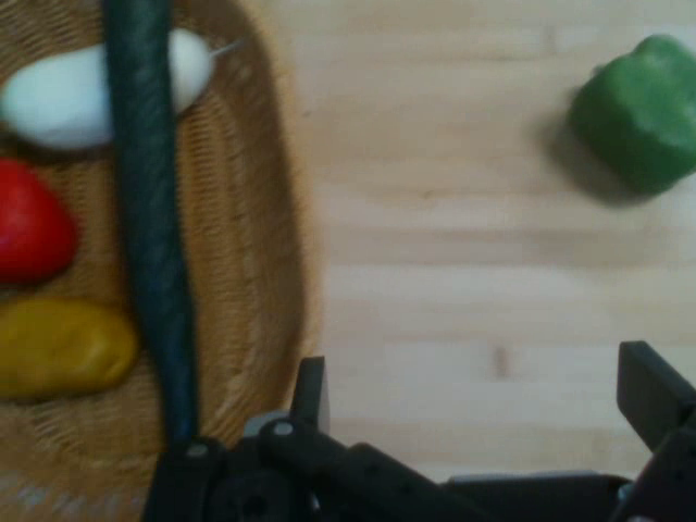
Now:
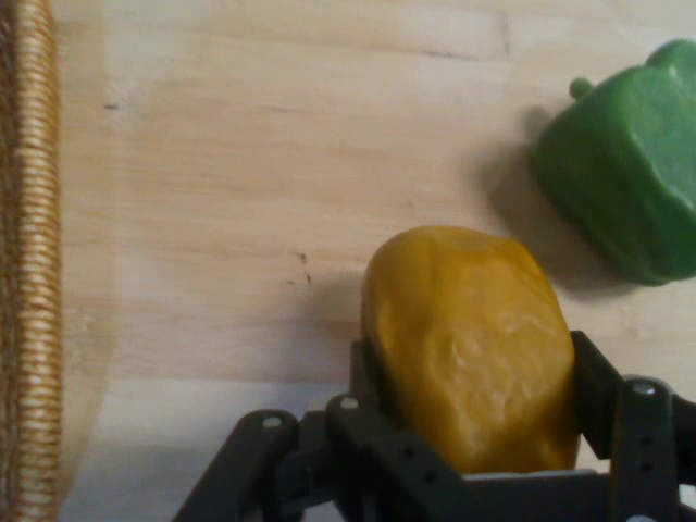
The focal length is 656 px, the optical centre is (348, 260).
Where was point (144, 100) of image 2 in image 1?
[325, 108]
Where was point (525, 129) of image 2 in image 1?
[568, 102]
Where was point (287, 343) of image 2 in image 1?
[419, 244]
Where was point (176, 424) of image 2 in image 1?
[358, 292]
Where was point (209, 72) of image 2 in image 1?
[362, 87]
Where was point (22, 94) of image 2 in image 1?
[278, 109]
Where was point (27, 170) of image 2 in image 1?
[286, 144]
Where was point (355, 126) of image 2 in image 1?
[454, 111]
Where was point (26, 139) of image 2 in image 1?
[283, 131]
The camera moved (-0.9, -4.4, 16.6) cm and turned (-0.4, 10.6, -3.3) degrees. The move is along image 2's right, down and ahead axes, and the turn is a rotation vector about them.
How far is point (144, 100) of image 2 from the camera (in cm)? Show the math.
In image 1: (325, 108)
Lens distortion: small
With the camera's turn undone = (325, 108) rotated by (0.4, -10.6, 3.3) degrees = (210, 95)
Disparity in x = 210 − 144 = 66 px
Pixels from centre = 210 − 348 = -138 px
Depth = (focal length × move right − pixels from centre × move ahead) / disparity = (656 × (-0.9) − (-138) × 16.6) / 66 = (-590.4 − (-2290.8)) / 66 = 1700.4 / 66 = 25.8 cm
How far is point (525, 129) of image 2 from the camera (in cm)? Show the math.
In image 1: (568, 102)
Lens distortion: small
With the camera's turn undone = (568, 102) rotated by (0.4, -10.6, 3.3) degrees = (448, 113)
Disparity in x = 448 − 525 = -77 px
Pixels from centre = 448 − 348 = 100 px
Depth = (focal length × move right − pixels from centre × move ahead) / disparity = (656 × (-0.9) − 100 × 16.6) / (-77) = (-590.4 − 1660) / (-77) = -2250.4 / (-77) = 29.2 cm
